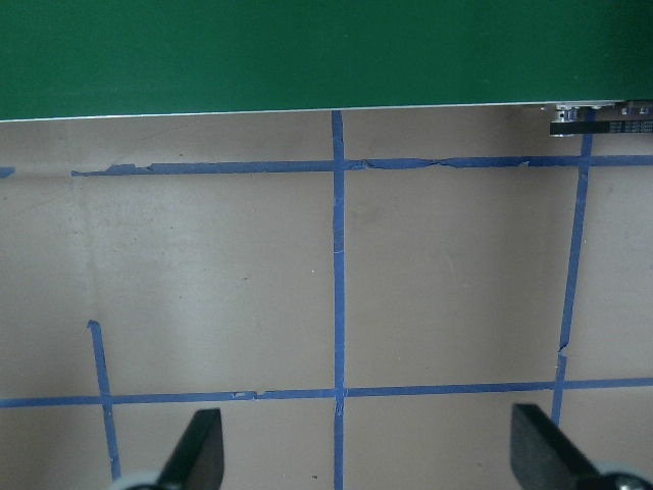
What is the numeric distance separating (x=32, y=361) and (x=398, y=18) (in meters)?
0.478

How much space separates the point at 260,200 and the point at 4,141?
0.239m

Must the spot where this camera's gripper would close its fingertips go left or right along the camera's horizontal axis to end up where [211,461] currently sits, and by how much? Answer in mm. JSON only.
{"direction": "left", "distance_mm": 45}

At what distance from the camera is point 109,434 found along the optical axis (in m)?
0.505

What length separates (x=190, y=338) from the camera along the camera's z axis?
0.481 m

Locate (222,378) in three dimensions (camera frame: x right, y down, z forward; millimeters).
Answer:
(-115, 142, 493)

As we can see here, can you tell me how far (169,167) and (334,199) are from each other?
0.513 ft

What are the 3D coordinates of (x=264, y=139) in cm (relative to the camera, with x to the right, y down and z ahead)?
(-6.3, -9.5, 43.6)

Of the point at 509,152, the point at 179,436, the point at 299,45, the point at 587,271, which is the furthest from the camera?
the point at 179,436

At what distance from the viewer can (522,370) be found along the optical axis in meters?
0.500

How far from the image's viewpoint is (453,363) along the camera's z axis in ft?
1.629

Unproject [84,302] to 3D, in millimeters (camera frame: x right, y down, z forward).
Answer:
(-247, 60, 468)

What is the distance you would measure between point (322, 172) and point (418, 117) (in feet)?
0.334

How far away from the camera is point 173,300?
0.471 meters

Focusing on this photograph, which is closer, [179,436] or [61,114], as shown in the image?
[61,114]

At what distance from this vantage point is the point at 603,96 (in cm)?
36.6

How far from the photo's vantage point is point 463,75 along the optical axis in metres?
0.360

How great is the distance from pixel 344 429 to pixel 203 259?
0.777 ft

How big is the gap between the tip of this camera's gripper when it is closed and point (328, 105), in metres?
0.259

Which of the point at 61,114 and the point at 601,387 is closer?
the point at 61,114

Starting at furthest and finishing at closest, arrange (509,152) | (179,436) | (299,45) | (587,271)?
(179,436), (587,271), (509,152), (299,45)

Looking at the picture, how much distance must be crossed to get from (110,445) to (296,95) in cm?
42.1

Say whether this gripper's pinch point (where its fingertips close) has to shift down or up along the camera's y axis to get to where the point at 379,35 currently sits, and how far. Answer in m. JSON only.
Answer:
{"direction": "up", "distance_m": 0.215}

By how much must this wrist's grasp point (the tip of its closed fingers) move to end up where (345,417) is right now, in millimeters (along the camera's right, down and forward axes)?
(3, 128, 348)

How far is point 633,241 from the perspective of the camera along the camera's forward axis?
471 millimetres

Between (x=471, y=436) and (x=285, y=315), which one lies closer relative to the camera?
(x=285, y=315)

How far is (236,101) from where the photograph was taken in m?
0.358
